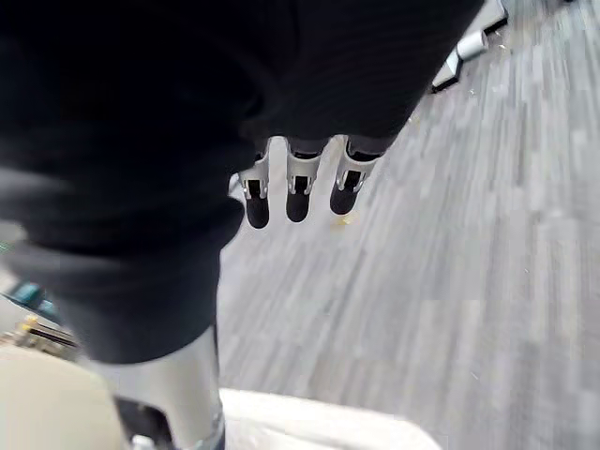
the surface at x=463, y=162 to the surface at x=97, y=367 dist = 110.4 centimetres.
direct distance the surface at x=262, y=319–the surface at x=532, y=429 = 97.2 centimetres.
the surface at x=97, y=367 depth estimate = 6.5 centimetres.
estimated depth of the surface at x=351, y=133 = 8.0 centimetres.
measured depth of the surface at x=356, y=87 = 6.3 centimetres.
camera range to the surface at x=387, y=239 = 98.1 centimetres.
Distance (the surface at x=387, y=239, the surface at x=351, y=133) = 95.6 centimetres.
the surface at x=532, y=429 distance from viewpoint = 47.7 centimetres.
